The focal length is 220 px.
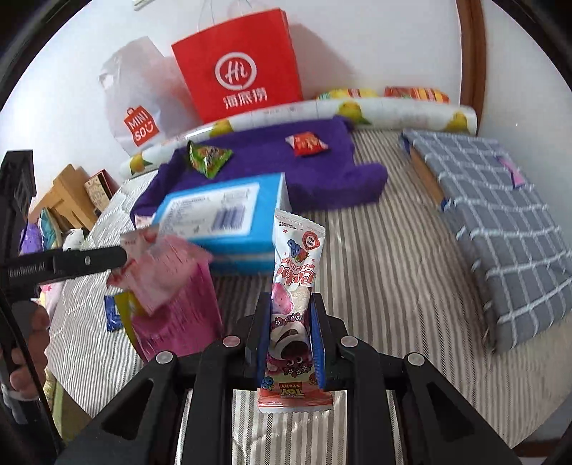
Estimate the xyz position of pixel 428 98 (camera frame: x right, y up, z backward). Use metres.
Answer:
(0.326, 0.343, -0.360)

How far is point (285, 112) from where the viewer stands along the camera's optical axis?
0.355 metres

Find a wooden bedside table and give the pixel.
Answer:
(67, 193)

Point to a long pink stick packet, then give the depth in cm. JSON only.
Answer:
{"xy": [296, 272], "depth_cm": 11.6}

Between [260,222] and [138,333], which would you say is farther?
[260,222]

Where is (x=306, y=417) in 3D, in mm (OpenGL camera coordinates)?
(12, -132, -128)

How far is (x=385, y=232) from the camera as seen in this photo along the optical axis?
22.2cm

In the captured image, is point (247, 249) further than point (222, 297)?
No

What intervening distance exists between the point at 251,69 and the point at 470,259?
1.514 feet

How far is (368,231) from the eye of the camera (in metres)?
0.225

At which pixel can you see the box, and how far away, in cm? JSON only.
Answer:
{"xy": [221, 222], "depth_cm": 18.7}

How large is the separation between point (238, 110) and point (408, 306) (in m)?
0.461

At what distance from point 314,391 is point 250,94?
18.72 inches

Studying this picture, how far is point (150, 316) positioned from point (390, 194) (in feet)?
0.942

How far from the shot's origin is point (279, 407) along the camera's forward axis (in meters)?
0.090

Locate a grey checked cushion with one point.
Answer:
(500, 222)

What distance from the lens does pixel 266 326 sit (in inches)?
3.78

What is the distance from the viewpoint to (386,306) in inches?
6.80

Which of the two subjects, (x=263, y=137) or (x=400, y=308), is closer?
(x=400, y=308)

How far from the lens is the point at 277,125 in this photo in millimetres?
368

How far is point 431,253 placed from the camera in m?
0.194
